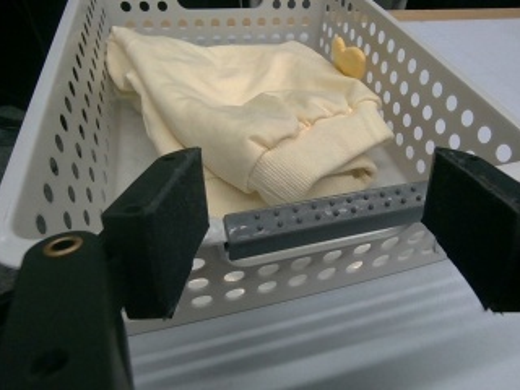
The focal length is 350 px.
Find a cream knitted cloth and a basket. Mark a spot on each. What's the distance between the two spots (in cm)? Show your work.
Cream knitted cloth: pixel (259, 103), depth ≈ 21.8 cm
Basket: pixel (85, 151), depth ≈ 17.6 cm
Difference in the image plane ≈ 9.0 cm
Depth difference = 21.8 - 17.6 = 4.2 cm
Distance = √(difference in the image plane² + depth difference²) = √(9.0² + 4.2²) = 9.9 cm
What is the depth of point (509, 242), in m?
0.076
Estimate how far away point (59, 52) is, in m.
0.171
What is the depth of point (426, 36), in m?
0.454
